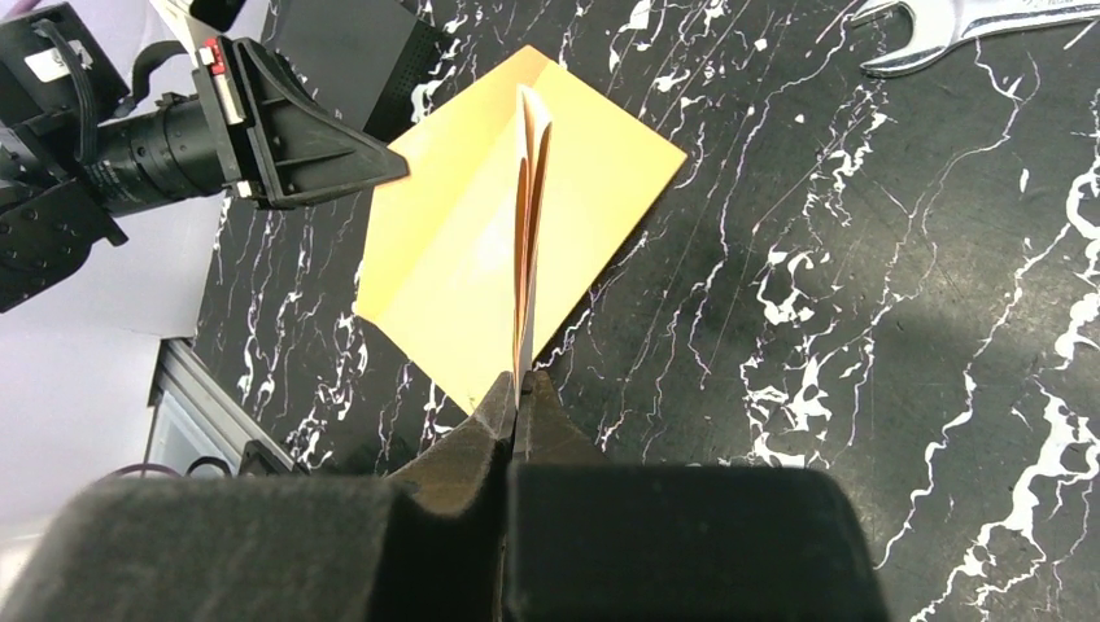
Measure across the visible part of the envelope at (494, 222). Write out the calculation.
Real span ≈ 16.5 cm
Opposite edges: (390, 144), (585, 290)
Span in pixels = √((585 - 390)² + (290 - 144)²) = 244 px
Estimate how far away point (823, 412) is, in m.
0.29
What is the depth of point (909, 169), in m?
0.27
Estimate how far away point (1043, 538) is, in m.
0.24
